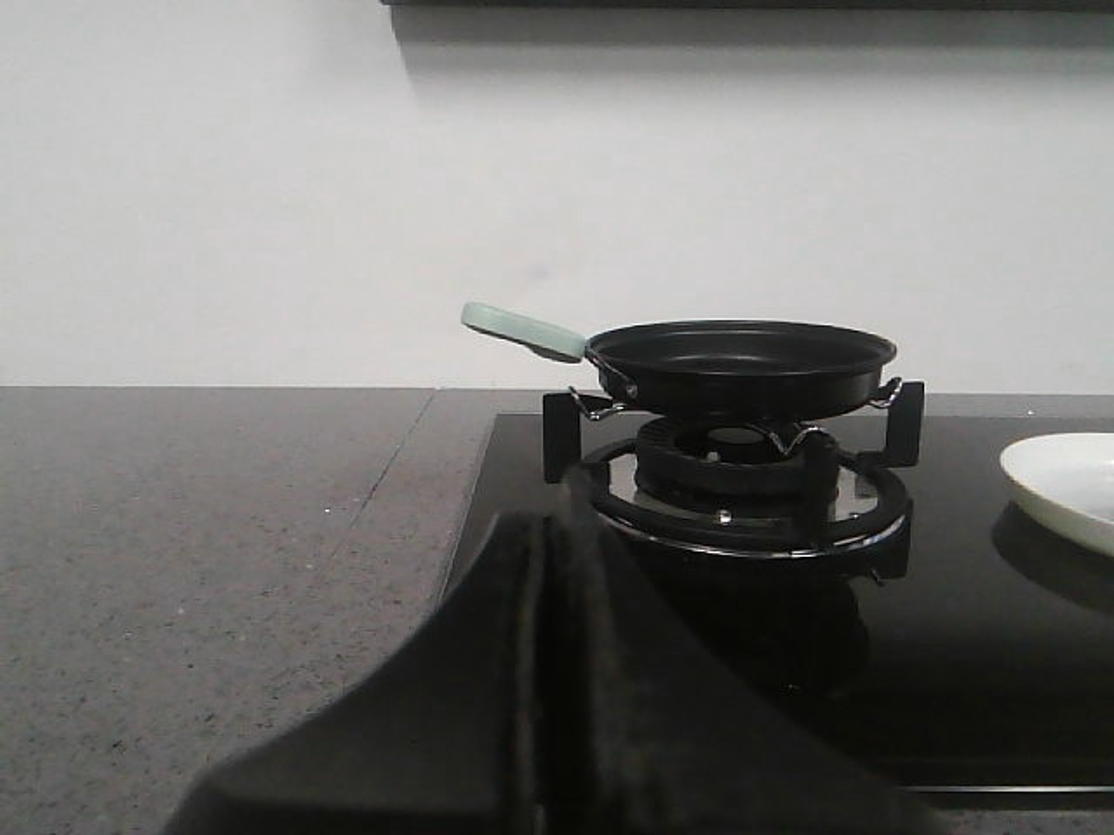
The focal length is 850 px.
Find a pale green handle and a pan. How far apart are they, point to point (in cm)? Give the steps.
Pale green handle: pixel (550, 340), depth ≈ 40.3 cm
Pan: pixel (752, 378), depth ≈ 38.7 cm
Difference in the image plane ≈ 9.4 cm
Depth difference = 40.3 - 38.7 = 1.6 cm
Distance = √(difference in the image plane² + depth difference²) = √(9.4² + 1.6²) = 9.5 cm
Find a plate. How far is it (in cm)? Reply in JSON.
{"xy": [1062, 474], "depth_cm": 49.4}
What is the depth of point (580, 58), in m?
0.689
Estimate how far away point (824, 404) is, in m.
0.400
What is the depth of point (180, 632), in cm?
34.9
